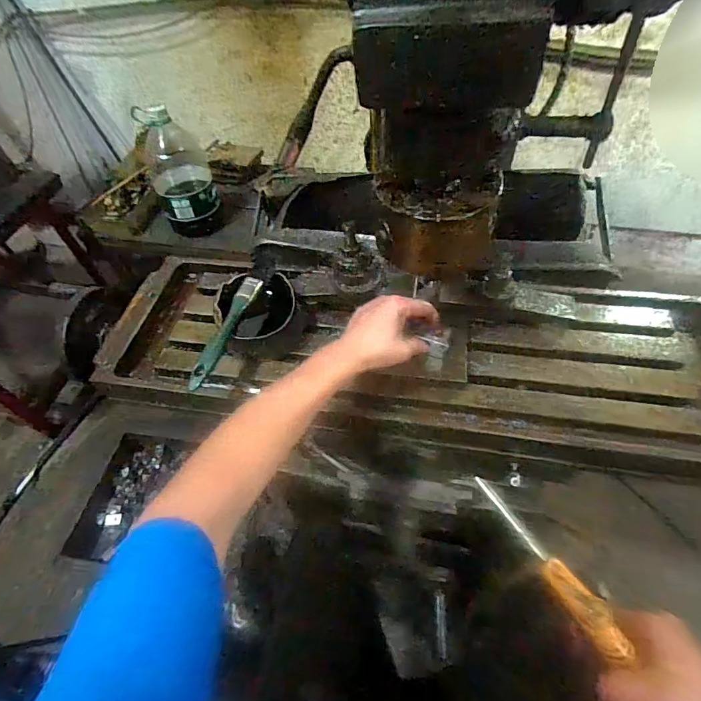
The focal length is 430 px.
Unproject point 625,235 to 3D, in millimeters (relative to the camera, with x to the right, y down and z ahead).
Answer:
(1101, -460, 1725)

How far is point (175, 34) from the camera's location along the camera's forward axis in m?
1.495

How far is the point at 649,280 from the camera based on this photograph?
1.814 meters

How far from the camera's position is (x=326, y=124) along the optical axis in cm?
165.3

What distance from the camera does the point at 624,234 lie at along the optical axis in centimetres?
172.6

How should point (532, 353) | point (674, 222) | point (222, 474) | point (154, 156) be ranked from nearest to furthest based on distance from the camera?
point (222, 474) → point (532, 353) → point (154, 156) → point (674, 222)

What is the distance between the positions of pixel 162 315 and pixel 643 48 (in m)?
1.478

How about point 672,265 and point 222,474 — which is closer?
point 222,474

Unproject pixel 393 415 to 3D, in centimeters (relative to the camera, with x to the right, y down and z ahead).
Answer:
(5.0, 7.6, 50.3)

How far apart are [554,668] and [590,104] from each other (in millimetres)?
1540

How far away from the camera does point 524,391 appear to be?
1.649ft

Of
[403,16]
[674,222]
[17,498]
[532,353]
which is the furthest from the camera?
[674,222]

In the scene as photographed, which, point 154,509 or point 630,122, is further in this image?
point 630,122

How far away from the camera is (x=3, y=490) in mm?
1488

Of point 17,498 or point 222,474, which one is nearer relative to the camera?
point 222,474

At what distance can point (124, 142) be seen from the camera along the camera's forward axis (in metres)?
1.882

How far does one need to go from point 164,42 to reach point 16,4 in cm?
50.9

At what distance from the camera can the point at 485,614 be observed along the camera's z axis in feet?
1.829

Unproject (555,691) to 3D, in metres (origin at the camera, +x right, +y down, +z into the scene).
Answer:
(0.237, 0.395, 0.499)

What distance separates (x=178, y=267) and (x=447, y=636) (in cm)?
65.7

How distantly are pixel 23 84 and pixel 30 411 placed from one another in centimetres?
124.4

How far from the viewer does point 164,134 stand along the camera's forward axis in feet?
4.007

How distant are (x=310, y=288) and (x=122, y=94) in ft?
5.736
